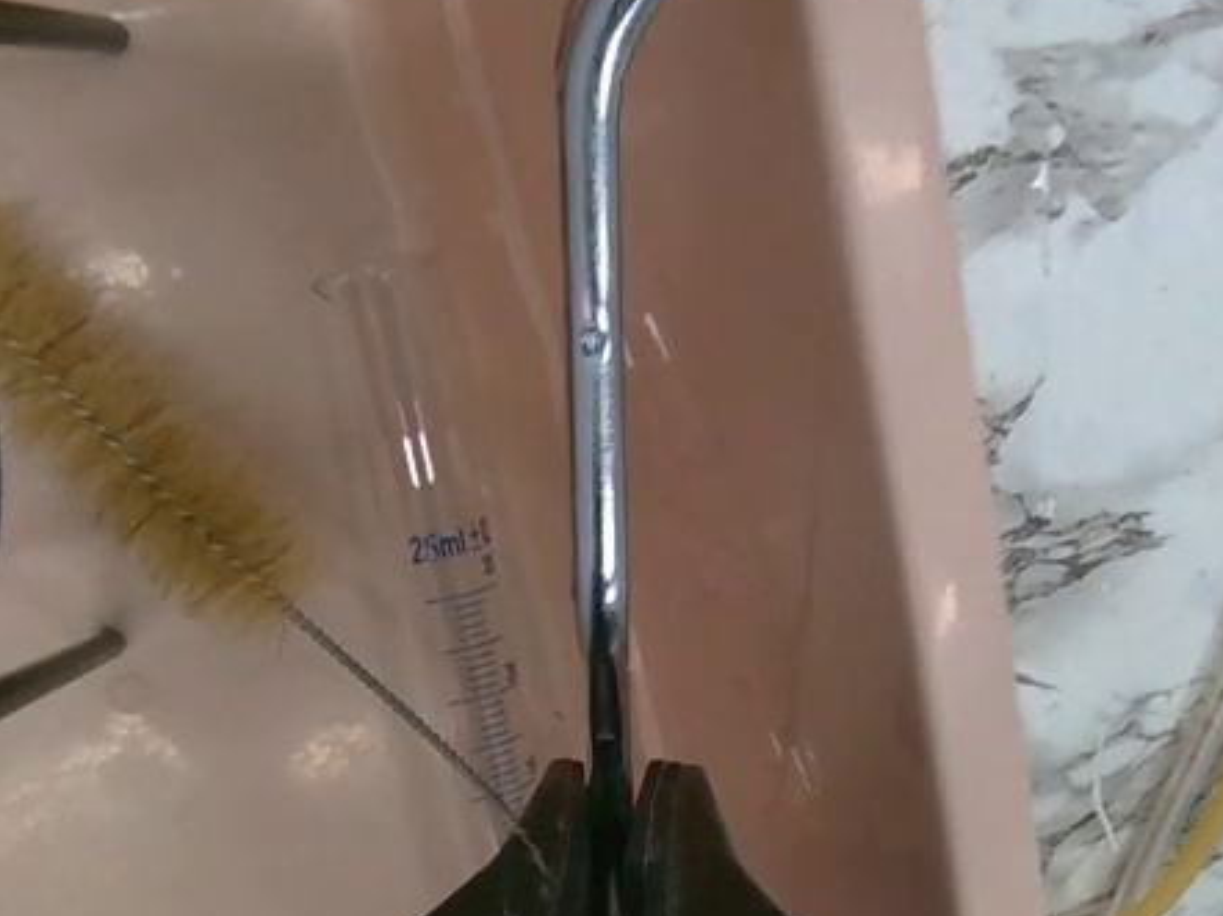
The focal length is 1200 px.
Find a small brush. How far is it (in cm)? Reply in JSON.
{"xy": [170, 496], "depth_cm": 22.1}
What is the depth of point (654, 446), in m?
0.17
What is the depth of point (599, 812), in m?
0.12
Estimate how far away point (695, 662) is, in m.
0.19
